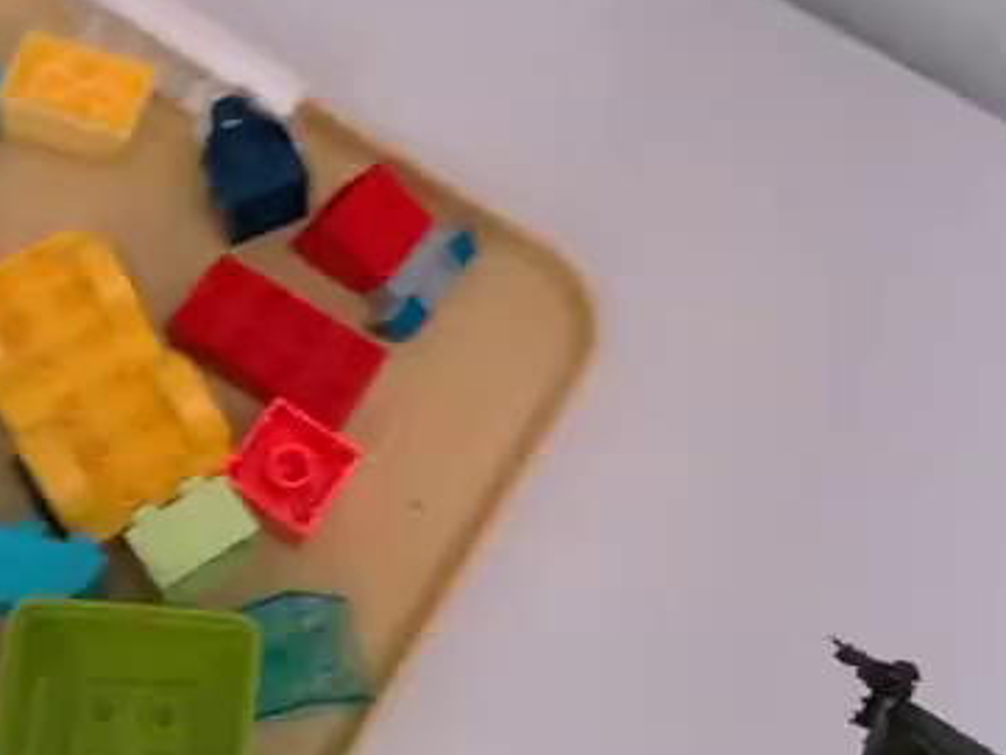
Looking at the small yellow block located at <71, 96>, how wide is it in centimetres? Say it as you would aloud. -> five centimetres
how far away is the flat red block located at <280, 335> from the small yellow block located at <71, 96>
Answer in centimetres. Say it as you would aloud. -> eleven centimetres
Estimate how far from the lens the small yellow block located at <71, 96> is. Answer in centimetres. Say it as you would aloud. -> thirty-seven centimetres
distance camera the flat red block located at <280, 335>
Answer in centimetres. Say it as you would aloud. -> thirty-five centimetres
